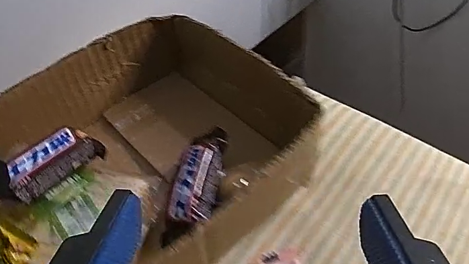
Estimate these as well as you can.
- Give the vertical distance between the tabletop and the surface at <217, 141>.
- Roughly 2.9 cm.
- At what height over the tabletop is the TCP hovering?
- Roughly 11.8 cm.
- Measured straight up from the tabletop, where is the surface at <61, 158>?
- Roughly 5.7 cm.
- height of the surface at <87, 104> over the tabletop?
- Roughly 1.9 cm.
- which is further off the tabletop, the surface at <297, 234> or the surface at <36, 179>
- The surface at <36, 179>.
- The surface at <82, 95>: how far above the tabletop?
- Roughly 2.7 cm.
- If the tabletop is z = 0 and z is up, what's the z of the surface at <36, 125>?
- Roughly 2.7 cm.
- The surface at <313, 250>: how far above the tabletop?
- Roughly 0.0 cm.
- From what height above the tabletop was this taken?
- Roughly 23.4 cm.
